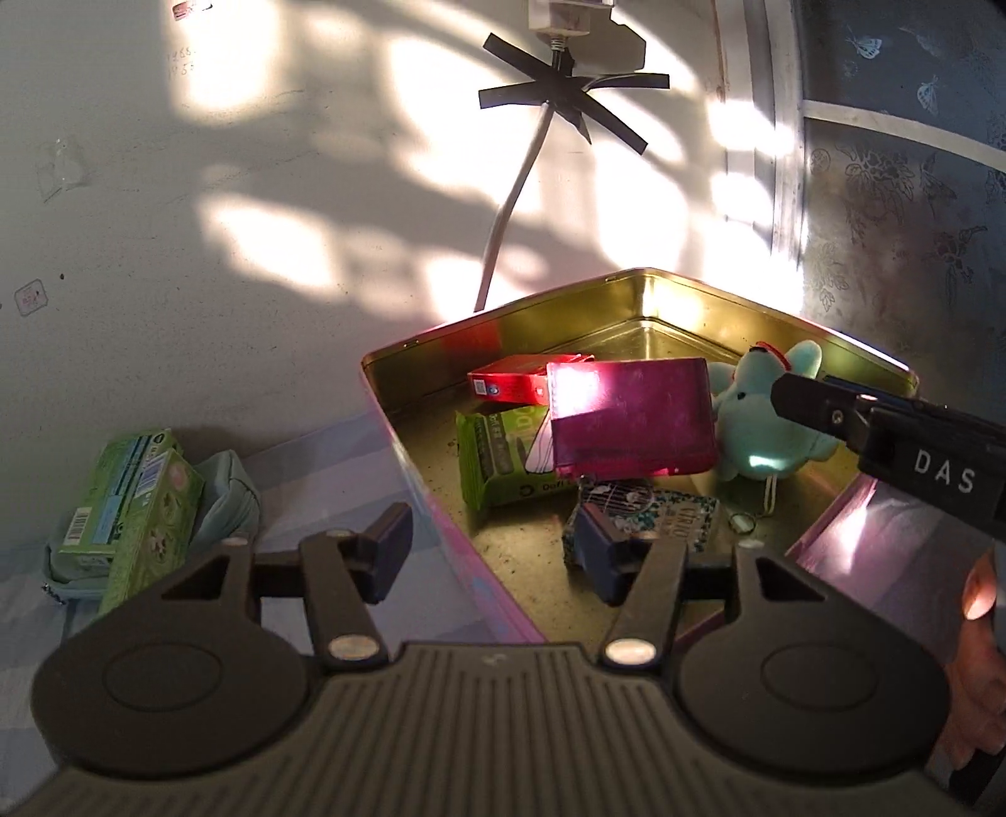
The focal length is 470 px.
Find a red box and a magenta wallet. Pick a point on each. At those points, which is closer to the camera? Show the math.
Red box: pixel (519, 378), depth ≈ 34.0 cm
Magenta wallet: pixel (623, 418), depth ≈ 26.1 cm
Compare the depths: 26.1 < 34.0
Closer: magenta wallet
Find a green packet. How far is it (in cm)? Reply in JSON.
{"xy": [494, 444], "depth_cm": 30.3}
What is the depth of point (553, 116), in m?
0.372
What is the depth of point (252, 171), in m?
0.288
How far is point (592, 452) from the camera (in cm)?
25.9
